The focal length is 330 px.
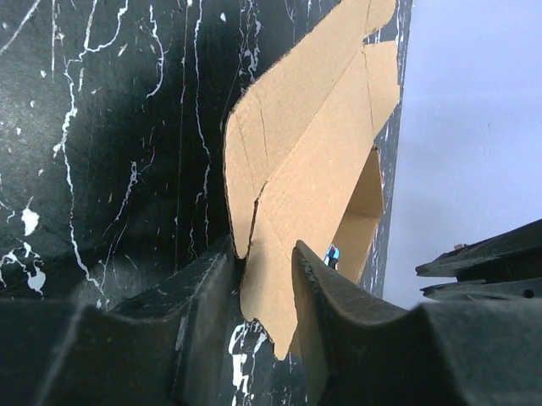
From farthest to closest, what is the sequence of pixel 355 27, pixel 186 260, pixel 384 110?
pixel 384 110, pixel 355 27, pixel 186 260

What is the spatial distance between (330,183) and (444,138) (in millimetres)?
569

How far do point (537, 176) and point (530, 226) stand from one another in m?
0.412

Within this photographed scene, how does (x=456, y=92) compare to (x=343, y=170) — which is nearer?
(x=343, y=170)

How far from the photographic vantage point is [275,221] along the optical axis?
0.545ft

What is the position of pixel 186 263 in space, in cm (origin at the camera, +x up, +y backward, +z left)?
(-3.2, -18.5, 4.4)

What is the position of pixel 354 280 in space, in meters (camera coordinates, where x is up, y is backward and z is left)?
(-0.074, -0.326, -0.088)

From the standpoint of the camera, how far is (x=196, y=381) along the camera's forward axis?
0.071 meters

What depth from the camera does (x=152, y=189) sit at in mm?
159

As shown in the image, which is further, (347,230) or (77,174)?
(347,230)

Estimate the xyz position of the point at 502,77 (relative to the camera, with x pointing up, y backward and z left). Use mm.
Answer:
(243, -621, -451)

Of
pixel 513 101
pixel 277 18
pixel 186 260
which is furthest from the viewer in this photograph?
pixel 513 101

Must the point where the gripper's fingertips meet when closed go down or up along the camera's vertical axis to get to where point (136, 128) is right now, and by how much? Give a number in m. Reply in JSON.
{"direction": "up", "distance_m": 0.053}

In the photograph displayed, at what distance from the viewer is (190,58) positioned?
0.559ft

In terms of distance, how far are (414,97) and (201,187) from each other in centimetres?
65.5

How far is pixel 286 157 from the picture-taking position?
0.165 metres

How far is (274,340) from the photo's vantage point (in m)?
0.160

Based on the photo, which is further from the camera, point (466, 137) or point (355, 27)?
point (466, 137)

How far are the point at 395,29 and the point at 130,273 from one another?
579mm

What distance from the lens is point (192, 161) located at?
180mm

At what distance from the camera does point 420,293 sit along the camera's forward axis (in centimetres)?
71.4

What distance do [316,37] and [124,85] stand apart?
0.310ft

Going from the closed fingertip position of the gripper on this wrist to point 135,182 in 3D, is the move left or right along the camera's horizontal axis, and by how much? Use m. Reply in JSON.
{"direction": "left", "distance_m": 0.057}

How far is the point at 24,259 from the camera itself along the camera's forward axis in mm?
115

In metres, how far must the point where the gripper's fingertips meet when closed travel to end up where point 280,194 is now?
0.032

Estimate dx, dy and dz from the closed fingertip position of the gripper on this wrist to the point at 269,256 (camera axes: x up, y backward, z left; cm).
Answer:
(-0.6, -1.1, -0.4)
